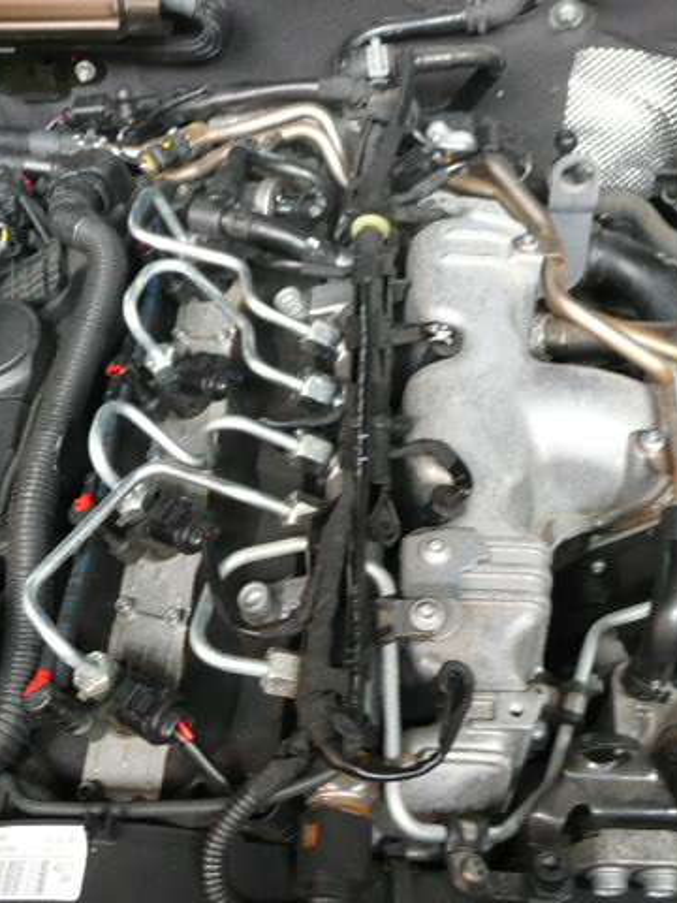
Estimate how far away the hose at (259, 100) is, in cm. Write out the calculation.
Endpoints: (182, 107), (320, 88)
True size: about 8.7 cm
Size in the image = sqrt((320 - 182)^2 + (107 - 88)^2) = 139 px
Focal length: about 970 px
Distance from the camera = focal length * true size / size in the image = 970 * 8.7 / 139 = 60.7 cm
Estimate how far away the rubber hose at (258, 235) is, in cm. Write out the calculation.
Endpoints: (185, 213), (350, 258)
True size: about 10.2 cm
Size in the image = sqrt((350 - 185)^2 + (258 - 213)^2) = 171 px
Distance from the camera = focal length * true size / size in the image = 970 * 10.2 / 171 = 57.9 cm
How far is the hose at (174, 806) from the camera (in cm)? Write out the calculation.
Endpoints: (4, 788), (332, 780)
True size: about 13.8 cm
Size in the image = sqrt((332 - 4)^2 + (788 - 780)^2) = 328 px
Distance from the camera = focal length * true size / size in the image = 970 * 13.8 / 328 = 40.8 cm
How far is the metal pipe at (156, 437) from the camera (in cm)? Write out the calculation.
Endpoints: (113, 399), (203, 469)
True size: about 5.4 cm
Size in the image = sqrt((203 - 113)^2 + (469 - 399)^2) = 114 px
Distance from the camera = focal length * true size / size in the image = 970 * 5.4 / 114 = 45.9 cm
